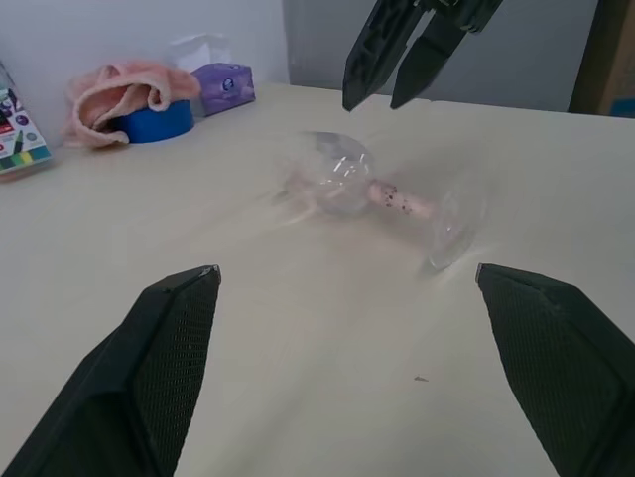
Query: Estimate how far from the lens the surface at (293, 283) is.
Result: 26.6 centimetres
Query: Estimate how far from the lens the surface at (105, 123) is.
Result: 52.9 centimetres
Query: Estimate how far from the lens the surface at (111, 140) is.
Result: 52.4 centimetres
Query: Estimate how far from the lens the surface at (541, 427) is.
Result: 7.6 centimetres
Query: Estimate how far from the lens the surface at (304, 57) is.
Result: 82.2 centimetres
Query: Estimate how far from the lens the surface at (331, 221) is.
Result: 32.7 centimetres
